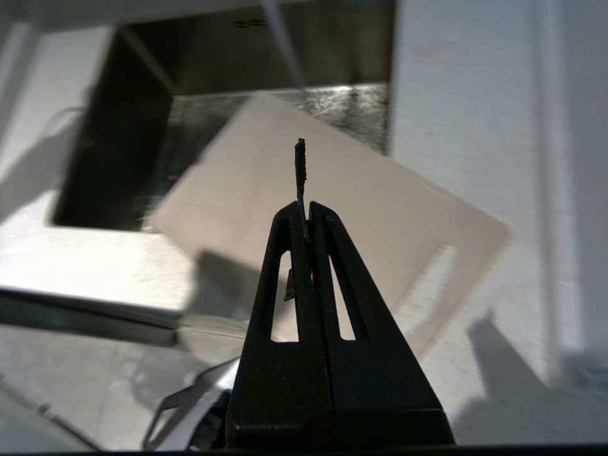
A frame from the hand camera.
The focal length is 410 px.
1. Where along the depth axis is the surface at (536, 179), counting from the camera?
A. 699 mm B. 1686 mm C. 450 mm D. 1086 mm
C
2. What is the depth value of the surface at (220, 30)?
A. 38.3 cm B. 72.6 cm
B
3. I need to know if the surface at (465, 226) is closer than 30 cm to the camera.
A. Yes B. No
B
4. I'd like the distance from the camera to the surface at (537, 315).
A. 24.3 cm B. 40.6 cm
B
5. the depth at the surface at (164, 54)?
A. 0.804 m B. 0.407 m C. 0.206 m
A
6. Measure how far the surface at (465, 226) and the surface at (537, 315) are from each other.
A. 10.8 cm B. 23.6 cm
A
